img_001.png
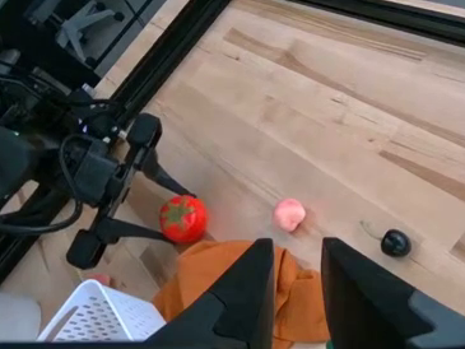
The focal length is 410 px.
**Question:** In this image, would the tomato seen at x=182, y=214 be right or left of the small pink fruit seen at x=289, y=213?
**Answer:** left

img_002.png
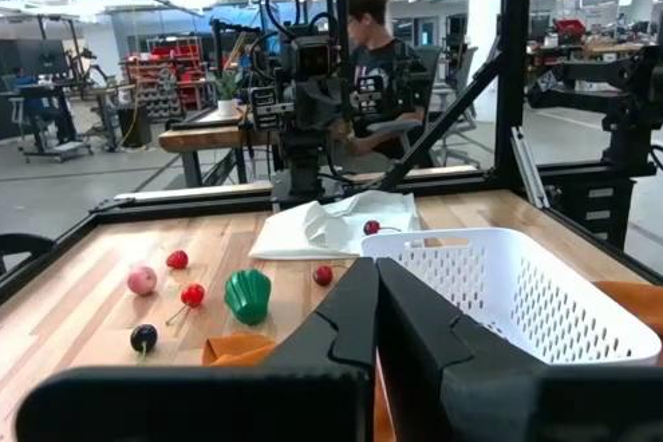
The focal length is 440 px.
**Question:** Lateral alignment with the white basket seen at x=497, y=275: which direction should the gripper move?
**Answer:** right

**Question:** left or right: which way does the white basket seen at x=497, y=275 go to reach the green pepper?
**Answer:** left

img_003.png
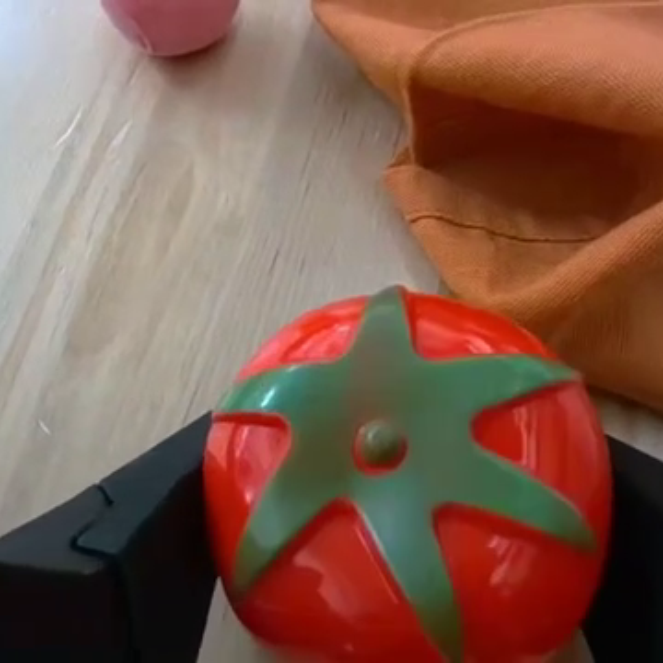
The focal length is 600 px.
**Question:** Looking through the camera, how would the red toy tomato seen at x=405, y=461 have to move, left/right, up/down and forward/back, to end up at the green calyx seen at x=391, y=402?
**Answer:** left: 0.001 m, up: 0.007 m, forward: 0.003 m

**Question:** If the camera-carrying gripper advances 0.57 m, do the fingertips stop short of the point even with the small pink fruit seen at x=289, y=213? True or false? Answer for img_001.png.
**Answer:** false

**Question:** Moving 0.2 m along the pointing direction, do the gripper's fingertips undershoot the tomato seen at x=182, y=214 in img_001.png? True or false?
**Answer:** true

